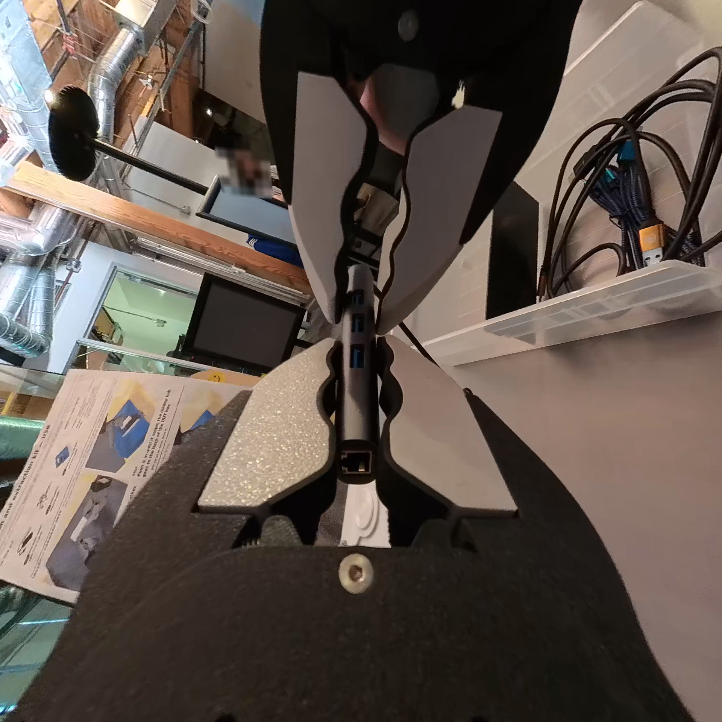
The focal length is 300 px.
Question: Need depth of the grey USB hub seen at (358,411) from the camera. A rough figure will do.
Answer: About 0.10 m

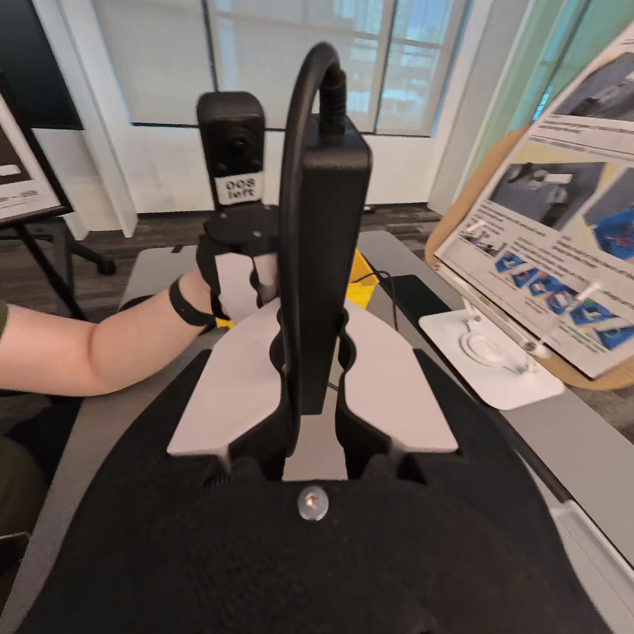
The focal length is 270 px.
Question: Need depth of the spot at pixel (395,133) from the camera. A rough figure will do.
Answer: About 2.88 m

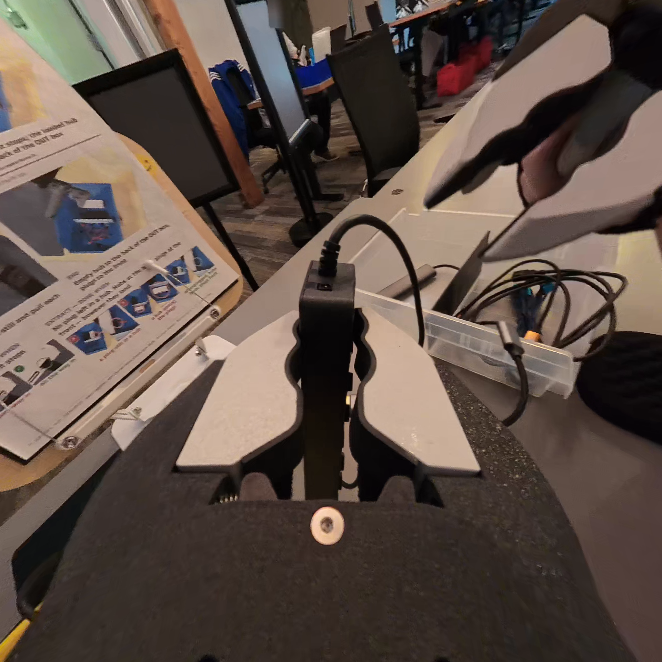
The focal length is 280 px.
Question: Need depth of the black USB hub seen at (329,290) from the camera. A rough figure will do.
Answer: About 0.11 m

